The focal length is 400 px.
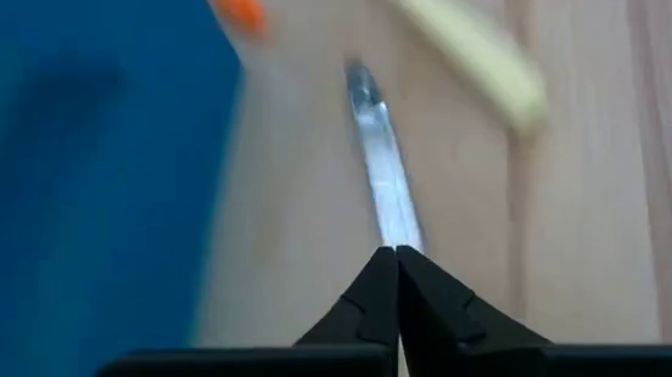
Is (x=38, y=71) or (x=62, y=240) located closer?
(x=62, y=240)

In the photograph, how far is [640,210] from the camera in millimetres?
141

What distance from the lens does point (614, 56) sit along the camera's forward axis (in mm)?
160

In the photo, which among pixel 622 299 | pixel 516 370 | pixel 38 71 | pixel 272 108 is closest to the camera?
pixel 516 370

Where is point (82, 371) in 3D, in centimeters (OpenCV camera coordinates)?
(-12.1, 8.8, 19.2)

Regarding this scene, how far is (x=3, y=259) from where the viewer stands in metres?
0.228

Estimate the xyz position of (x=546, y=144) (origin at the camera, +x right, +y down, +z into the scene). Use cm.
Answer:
(8.7, -1.8, 15.8)

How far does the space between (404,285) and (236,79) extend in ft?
0.540

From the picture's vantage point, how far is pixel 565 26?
0.558ft

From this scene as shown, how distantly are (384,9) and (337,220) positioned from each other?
0.368ft

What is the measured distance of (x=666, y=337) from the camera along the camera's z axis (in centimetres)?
12.8

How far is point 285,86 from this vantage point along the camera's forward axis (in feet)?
0.674

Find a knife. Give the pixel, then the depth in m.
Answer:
(381, 175), 0.170 m

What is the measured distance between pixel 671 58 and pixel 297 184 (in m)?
0.166

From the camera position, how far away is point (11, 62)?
9.27 inches

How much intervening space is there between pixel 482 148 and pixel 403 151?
3.4 centimetres

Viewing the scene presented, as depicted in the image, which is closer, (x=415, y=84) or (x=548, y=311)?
(x=548, y=311)

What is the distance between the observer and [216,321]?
179 millimetres
